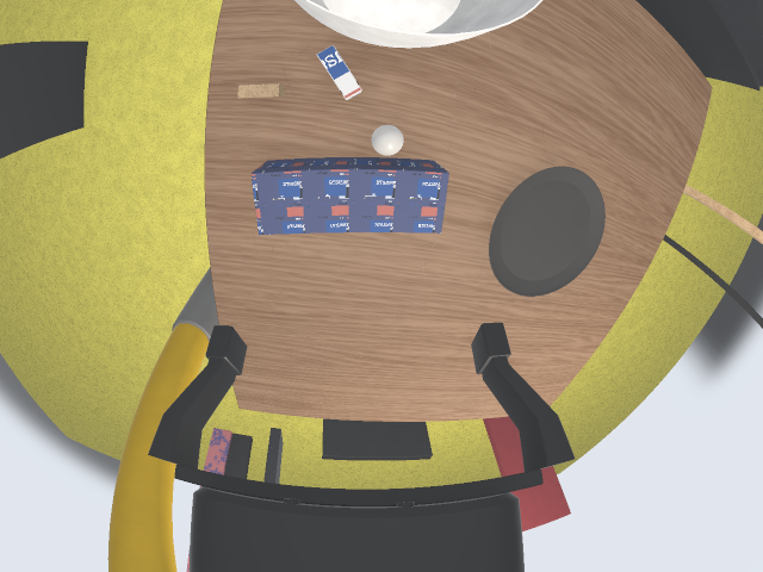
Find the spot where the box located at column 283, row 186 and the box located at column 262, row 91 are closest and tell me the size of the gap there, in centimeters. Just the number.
8.5
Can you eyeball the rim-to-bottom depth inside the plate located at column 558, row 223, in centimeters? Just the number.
1.3
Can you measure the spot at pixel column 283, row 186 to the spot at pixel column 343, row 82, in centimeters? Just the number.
13.2
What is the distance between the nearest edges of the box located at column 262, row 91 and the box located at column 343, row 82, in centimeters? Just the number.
5.4
